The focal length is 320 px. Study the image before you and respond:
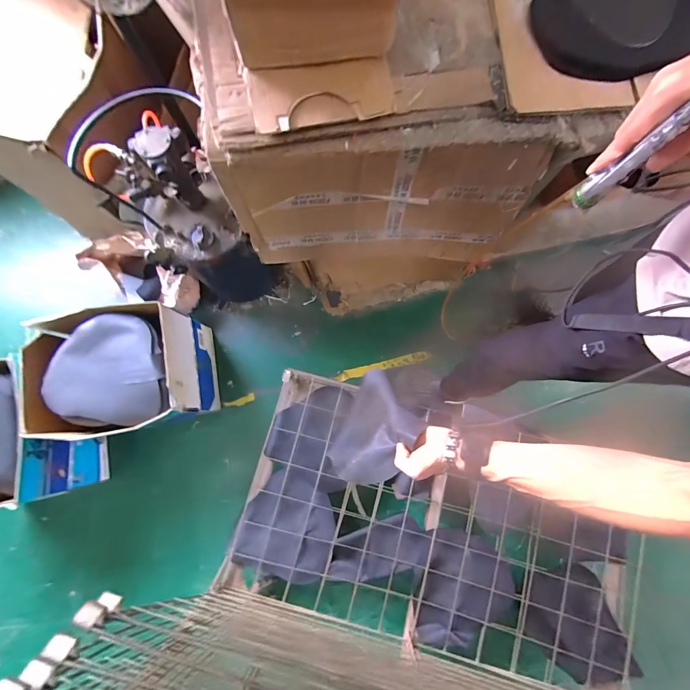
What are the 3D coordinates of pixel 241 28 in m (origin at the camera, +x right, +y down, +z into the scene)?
(-0.165, -0.504, 0.508)

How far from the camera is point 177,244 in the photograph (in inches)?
36.37

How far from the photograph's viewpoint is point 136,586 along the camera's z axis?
3.879ft

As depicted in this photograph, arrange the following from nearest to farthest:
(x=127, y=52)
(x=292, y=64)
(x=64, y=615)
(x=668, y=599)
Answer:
1. (x=292, y=64)
2. (x=127, y=52)
3. (x=64, y=615)
4. (x=668, y=599)

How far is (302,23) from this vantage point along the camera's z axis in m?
0.51

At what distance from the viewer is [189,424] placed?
1.27m

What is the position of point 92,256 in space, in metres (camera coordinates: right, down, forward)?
(-0.880, -0.308, 1.109)

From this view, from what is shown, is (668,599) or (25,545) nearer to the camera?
(25,545)

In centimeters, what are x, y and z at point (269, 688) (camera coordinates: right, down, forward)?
(-18.6, 84.5, 77.5)

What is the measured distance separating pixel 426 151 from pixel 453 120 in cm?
7.0

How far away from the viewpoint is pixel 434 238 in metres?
0.91

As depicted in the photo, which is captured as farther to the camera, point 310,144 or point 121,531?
point 121,531

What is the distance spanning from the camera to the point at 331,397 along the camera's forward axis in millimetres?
1093

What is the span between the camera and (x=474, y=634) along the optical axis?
3.151 feet

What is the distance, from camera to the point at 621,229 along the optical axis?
3.789ft

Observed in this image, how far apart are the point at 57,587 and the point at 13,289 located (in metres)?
1.38

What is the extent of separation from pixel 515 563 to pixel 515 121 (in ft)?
4.01

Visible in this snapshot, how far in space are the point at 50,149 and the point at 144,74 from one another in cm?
45.1

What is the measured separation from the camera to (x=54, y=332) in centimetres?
108.6

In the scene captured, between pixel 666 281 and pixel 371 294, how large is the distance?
3.201 feet

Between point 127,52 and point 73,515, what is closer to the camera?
point 127,52

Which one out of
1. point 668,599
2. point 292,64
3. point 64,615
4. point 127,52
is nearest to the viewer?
point 292,64

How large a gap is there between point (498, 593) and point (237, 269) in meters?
1.42
